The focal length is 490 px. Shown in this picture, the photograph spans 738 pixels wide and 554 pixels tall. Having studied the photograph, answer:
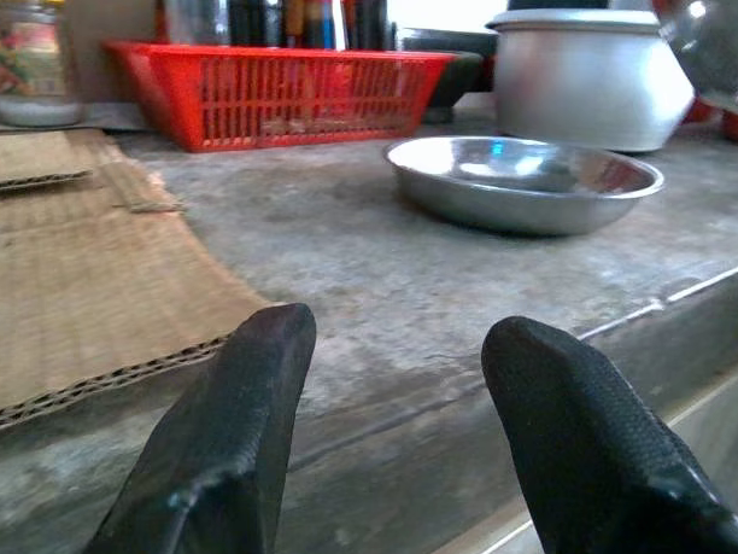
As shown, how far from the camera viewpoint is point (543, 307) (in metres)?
0.20

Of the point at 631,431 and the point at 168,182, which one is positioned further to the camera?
the point at 168,182

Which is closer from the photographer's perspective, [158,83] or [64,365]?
[64,365]

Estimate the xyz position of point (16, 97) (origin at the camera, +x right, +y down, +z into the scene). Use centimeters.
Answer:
(-31.9, -16.2, 44.7)

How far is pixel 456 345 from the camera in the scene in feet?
0.56

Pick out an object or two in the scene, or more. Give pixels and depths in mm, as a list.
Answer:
- red basket [280,93]: 436 mm

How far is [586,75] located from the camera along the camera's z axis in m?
0.47

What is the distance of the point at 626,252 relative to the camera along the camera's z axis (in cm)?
25.8

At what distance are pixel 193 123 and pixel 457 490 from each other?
0.36 meters

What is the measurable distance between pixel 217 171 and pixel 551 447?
0.34m

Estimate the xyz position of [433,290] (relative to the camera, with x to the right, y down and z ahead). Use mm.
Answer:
(27, 6, 207)

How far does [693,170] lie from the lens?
458mm

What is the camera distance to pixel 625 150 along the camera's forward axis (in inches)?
19.78

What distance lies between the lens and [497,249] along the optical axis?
0.825 feet

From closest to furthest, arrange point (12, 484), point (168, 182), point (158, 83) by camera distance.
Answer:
point (12, 484) < point (168, 182) < point (158, 83)

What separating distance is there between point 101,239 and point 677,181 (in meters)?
0.43

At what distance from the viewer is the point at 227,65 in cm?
39.3

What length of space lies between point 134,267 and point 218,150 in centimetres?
25.8
